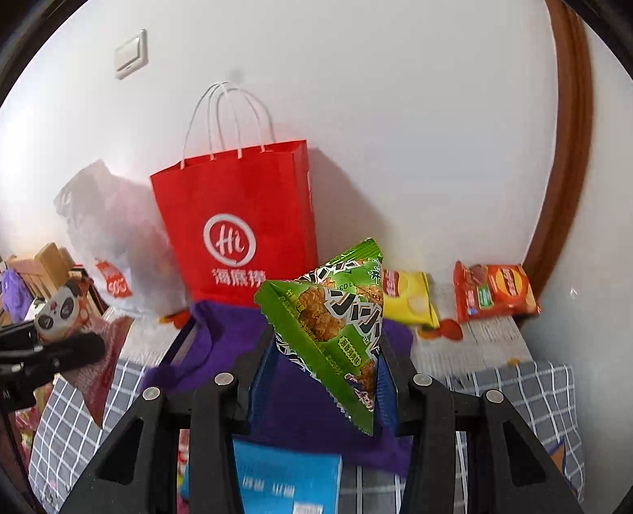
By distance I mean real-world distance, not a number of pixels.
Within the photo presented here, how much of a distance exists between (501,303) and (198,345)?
20.88 inches

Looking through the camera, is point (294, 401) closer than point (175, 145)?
Yes

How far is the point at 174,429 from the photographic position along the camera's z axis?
59 millimetres

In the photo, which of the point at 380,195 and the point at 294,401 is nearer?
the point at 294,401

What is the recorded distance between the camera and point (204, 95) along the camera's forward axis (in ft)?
1.035

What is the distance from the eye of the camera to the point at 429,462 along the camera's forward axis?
0.040 meters

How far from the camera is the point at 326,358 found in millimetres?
86

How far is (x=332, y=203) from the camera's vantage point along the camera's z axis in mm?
411

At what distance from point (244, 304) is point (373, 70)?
1.377ft

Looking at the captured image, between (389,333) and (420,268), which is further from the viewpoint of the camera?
(420,268)

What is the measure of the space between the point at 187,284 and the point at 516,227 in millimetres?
660

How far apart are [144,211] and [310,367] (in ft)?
1.476

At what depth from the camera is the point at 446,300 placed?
42.5cm

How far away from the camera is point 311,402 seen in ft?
0.915

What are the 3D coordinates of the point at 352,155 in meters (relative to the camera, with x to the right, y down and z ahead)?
(0.054, -0.158, 0.362)

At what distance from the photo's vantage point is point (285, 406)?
0.275 metres

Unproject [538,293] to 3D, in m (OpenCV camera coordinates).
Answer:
(0.494, 0.074, 0.387)

